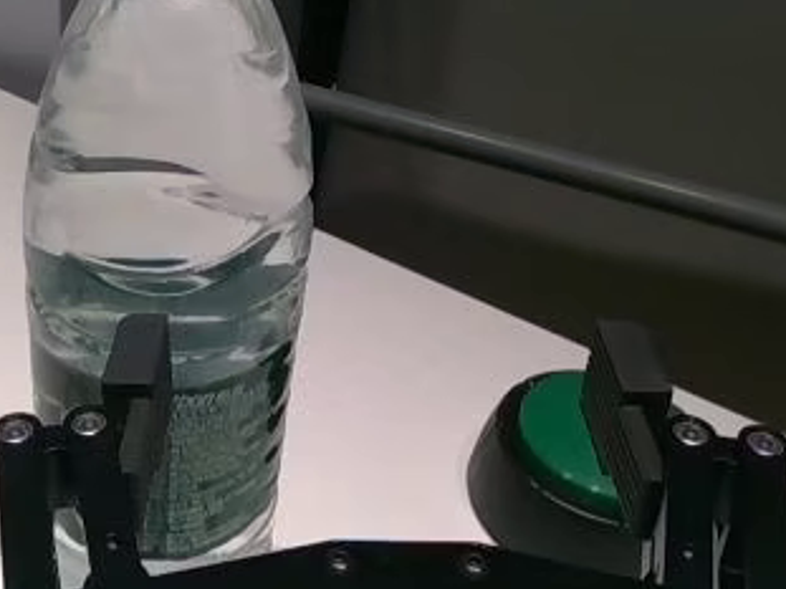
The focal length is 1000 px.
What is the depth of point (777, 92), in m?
0.743
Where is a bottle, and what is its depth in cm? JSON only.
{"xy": [170, 175], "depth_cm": 17.5}
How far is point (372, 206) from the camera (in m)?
0.964
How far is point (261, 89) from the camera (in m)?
0.187
